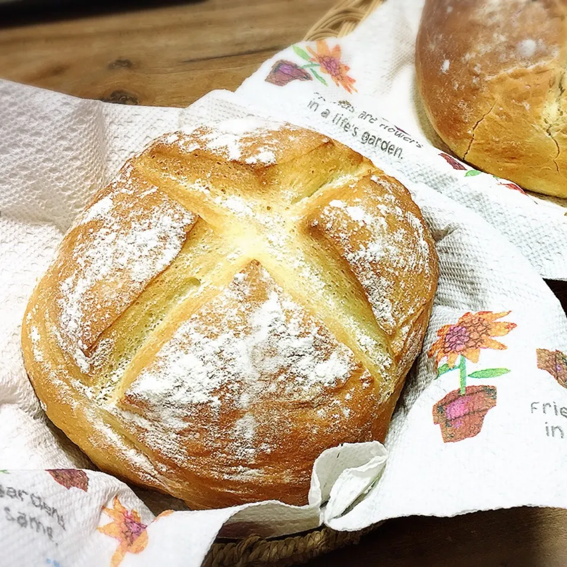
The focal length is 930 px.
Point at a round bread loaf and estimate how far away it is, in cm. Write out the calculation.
Position in the image: (232, 312)
Edges: (58, 424), (409, 196)
Span in pixels = sqrt((409 - 58)^2 + (424 - 196)^2) = 419 px
Actual span: about 19.0 cm
Distance = focal length * actual span / span in pixels = 930 * 19.0 / 419 = 42.2 cm
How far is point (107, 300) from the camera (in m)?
0.415
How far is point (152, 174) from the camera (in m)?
0.458
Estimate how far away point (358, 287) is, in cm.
42.5
